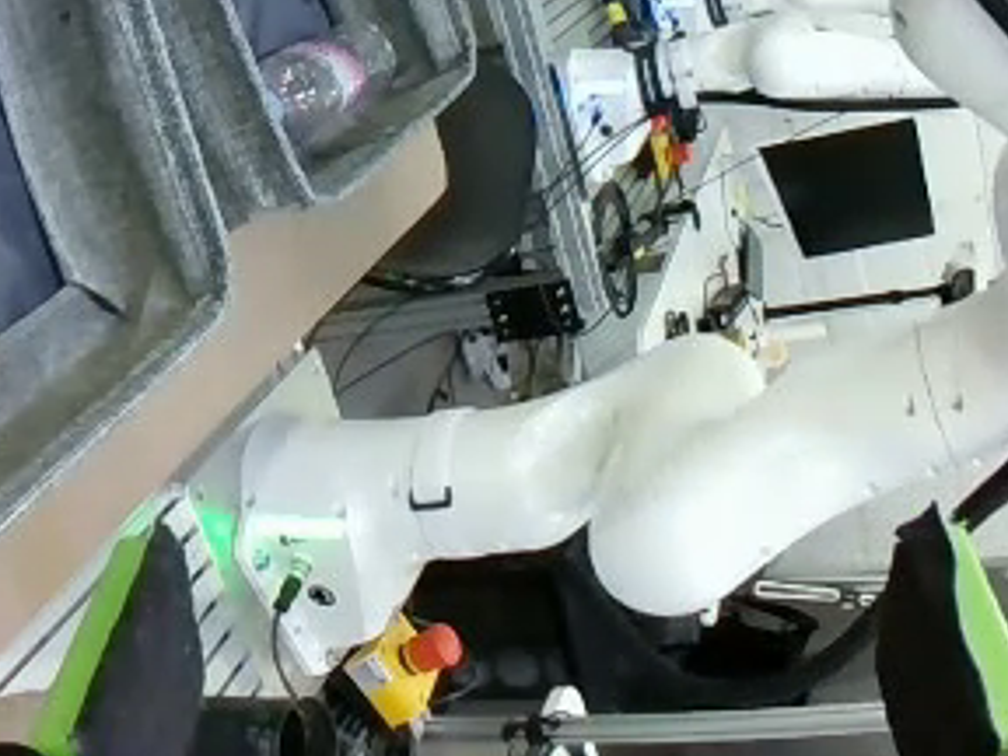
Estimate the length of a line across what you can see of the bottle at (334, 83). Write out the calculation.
Physical size ≈ 5.9 cm
Opposite edges: (312, 39), (353, 120)
Size in the image = sqrt((353 - 312)^2 + (120 - 39)^2) = 91 px
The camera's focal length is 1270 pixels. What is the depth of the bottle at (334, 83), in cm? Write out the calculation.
Depth = focal length * physical size / size in the image = 1270 * 5.9 / 91 = 82.3 cm
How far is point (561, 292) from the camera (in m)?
2.05
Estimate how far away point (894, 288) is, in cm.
320.9
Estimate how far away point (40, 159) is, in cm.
59.3
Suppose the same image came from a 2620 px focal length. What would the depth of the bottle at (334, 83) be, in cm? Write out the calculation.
Depth = focal length * physical size / size in the image = 2620 * 5.9 / 91 = 169.9 cm
